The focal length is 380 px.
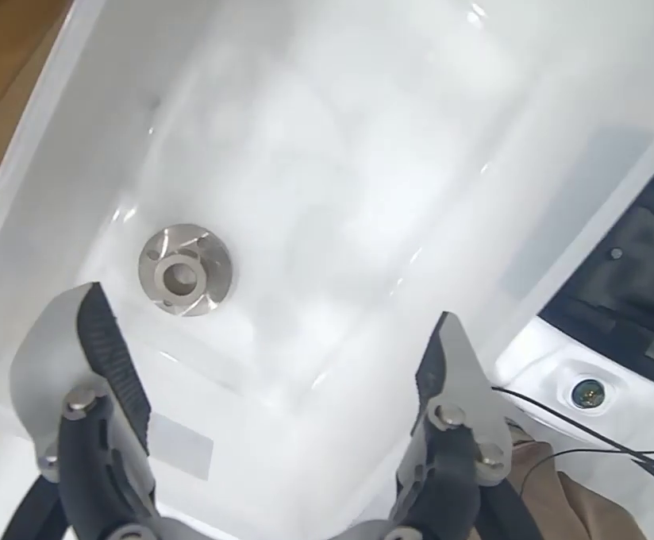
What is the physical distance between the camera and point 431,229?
0.260 m

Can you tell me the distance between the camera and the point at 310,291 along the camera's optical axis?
0.252 m

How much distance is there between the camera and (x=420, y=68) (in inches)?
9.08

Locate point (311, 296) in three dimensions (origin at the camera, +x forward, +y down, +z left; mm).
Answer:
(254, 18, 10)

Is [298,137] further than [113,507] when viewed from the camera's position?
Yes

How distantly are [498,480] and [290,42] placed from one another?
216 millimetres

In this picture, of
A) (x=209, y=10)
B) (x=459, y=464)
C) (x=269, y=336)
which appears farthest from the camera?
(x=269, y=336)

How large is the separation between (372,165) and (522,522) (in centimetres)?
19.7

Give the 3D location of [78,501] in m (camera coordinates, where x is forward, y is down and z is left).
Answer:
(0.059, 0.043, 0.045)

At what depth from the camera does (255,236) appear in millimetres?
233

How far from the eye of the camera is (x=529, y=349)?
0.601 meters

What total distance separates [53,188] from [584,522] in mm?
985

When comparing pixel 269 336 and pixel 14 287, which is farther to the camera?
pixel 269 336

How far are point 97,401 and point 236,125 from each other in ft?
0.584

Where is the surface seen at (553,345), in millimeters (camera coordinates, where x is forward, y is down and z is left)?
(596, 110, -321)

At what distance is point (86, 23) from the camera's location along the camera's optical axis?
118 mm

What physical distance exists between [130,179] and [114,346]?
0.144 m

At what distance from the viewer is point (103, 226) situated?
20.8 centimetres

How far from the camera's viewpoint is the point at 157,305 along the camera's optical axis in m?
0.218

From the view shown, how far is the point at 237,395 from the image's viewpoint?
0.850 ft

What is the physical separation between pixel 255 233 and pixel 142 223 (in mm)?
69

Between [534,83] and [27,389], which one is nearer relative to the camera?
[27,389]

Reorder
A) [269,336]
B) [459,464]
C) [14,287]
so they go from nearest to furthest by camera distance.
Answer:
1. [459,464]
2. [14,287]
3. [269,336]
